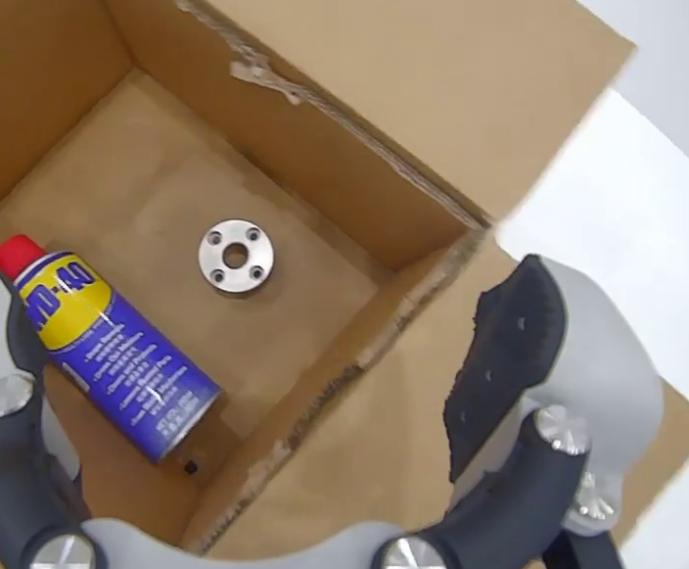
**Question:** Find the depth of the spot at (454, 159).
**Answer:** ~235mm

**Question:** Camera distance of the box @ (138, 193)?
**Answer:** ~366mm

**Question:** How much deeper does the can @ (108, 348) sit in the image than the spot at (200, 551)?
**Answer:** ~83mm

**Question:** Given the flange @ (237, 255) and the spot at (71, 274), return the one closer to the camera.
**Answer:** the spot at (71, 274)

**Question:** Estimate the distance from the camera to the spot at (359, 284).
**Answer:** ~379mm

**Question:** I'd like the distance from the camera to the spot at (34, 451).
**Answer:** ~70mm

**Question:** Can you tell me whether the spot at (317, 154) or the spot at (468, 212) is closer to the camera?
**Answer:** the spot at (468, 212)

